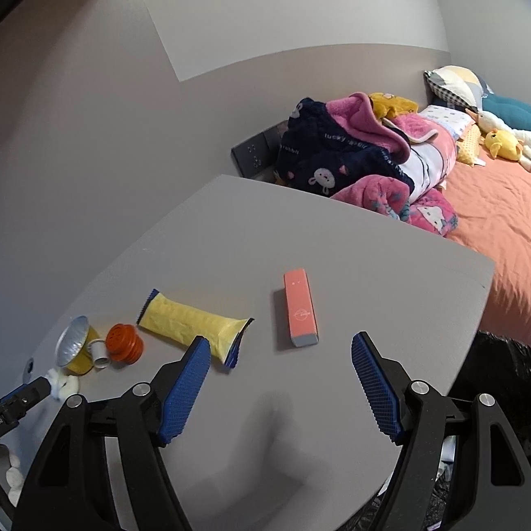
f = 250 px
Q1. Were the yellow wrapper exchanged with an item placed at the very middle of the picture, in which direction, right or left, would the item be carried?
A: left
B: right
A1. A

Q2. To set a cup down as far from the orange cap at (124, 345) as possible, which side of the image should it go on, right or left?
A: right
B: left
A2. A

